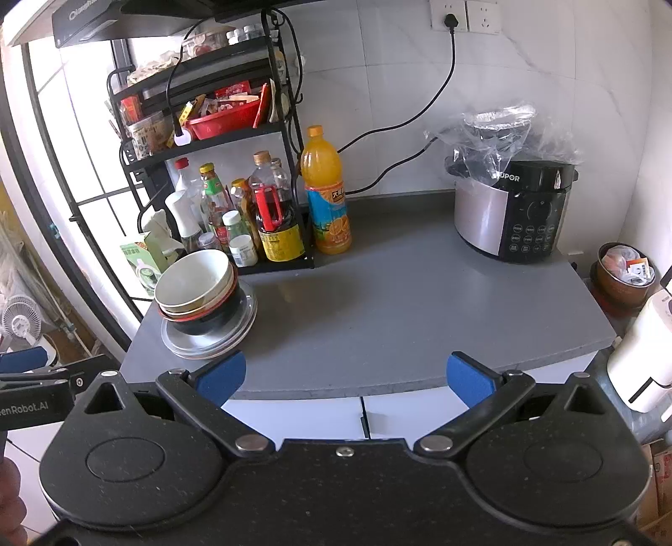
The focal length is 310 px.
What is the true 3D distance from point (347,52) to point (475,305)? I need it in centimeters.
62.0 centimeters.

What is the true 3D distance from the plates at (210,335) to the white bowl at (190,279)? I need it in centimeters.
12.3 centimeters.

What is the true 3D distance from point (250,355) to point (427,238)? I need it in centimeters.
48.7 centimeters.

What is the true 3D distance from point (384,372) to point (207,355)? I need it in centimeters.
30.9 centimeters.

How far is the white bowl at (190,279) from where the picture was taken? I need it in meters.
0.554 meters.

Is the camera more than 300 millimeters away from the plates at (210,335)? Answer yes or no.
Yes.

